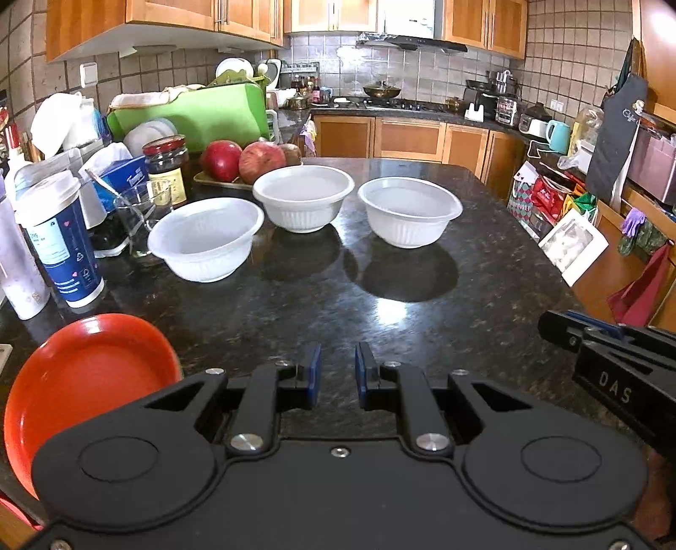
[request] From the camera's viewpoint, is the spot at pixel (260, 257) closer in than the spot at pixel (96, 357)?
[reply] no
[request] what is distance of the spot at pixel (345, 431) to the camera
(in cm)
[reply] 20.8
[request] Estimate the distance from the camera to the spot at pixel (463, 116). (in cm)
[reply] 253.2
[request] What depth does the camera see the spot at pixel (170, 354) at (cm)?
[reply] 21.9
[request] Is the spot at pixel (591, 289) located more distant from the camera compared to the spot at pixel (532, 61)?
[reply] no
